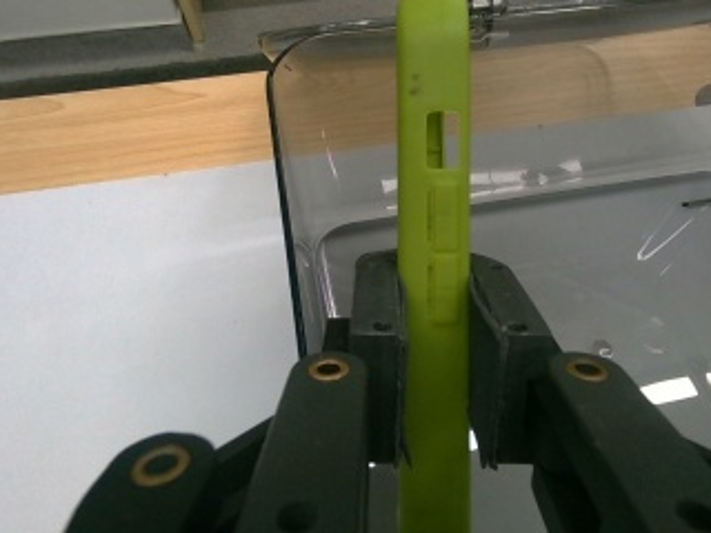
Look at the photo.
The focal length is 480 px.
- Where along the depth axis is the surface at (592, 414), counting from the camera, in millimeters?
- 61 millimeters.
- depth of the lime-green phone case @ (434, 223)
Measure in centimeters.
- 9.4 centimeters.
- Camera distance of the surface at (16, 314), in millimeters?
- 213 millimeters.
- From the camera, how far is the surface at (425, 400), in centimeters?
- 9.4 centimeters.
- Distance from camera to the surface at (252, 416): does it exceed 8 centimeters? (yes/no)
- Yes.
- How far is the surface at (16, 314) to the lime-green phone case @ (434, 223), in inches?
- 7.9 inches.
